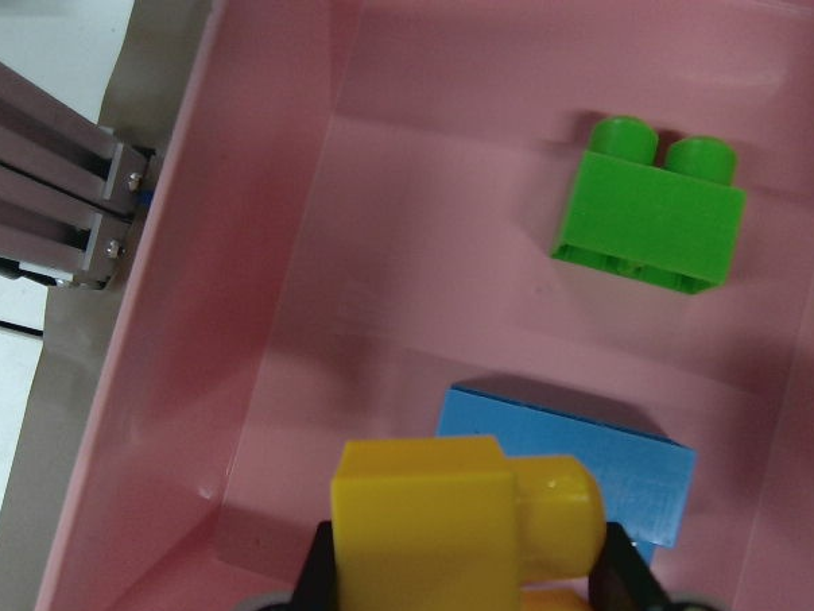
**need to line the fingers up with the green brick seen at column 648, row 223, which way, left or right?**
For the green brick seen at column 648, row 223, it's right.

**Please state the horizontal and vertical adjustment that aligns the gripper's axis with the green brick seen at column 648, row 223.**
Shift 7.1 cm right and 8.7 cm up.

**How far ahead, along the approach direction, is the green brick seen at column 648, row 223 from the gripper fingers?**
Around 8.8 cm to go.

